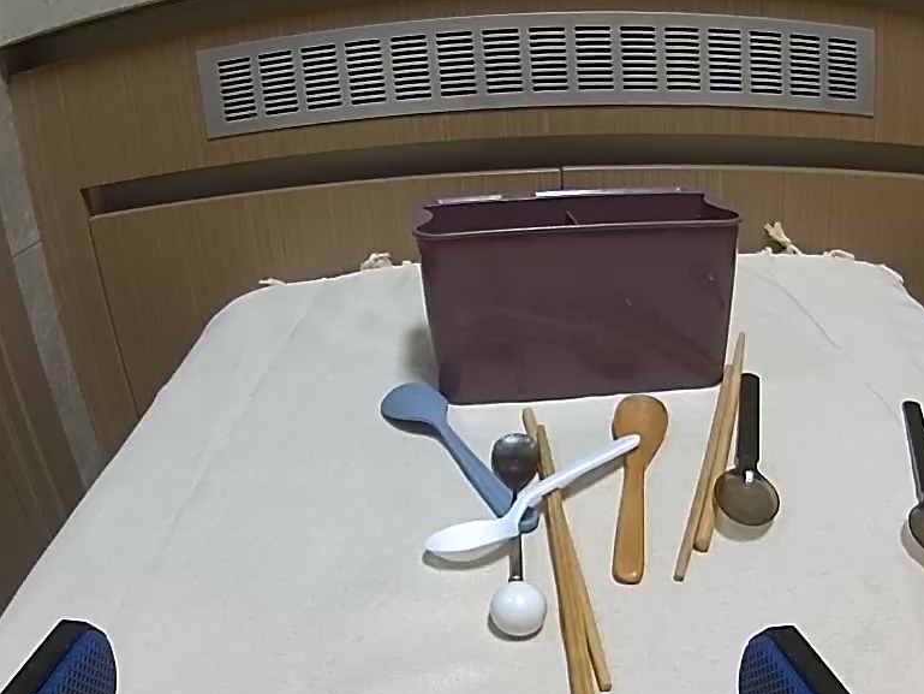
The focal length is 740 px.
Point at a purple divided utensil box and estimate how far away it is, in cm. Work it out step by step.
Pixel: (577, 303)
Edges: (426, 305), (732, 281)
Size in the image = √((732 − 426)² + (305 − 281)²) = 307 px
Physical size ≈ 17.6 cm
Distance from the camera = focal length × physical size / size in the image = 740 × 17.6 / 307 = 42.4 cm
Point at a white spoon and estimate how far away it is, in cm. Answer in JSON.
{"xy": [475, 537], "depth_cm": 31.8}
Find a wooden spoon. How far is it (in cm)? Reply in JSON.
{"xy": [633, 484], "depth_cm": 34.3}
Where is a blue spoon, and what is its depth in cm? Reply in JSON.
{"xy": [431, 416], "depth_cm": 41.3}
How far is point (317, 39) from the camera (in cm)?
55.2
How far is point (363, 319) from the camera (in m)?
0.564
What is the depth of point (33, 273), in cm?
63.6
